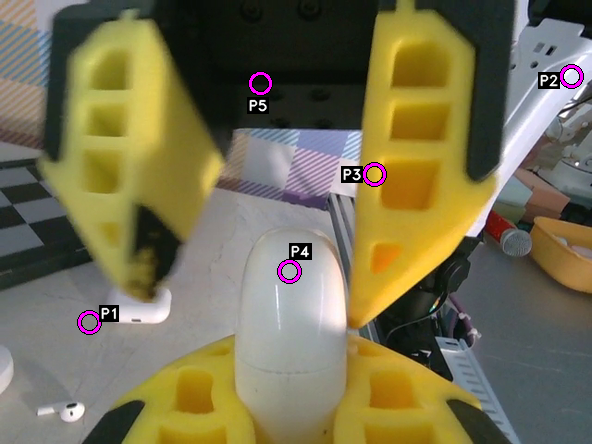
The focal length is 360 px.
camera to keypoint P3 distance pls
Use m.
0.068
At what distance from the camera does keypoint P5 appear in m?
0.120
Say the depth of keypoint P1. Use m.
0.337
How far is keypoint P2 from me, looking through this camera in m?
0.297
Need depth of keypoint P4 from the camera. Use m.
0.064
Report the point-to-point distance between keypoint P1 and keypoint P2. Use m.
0.473
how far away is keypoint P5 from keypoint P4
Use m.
0.079
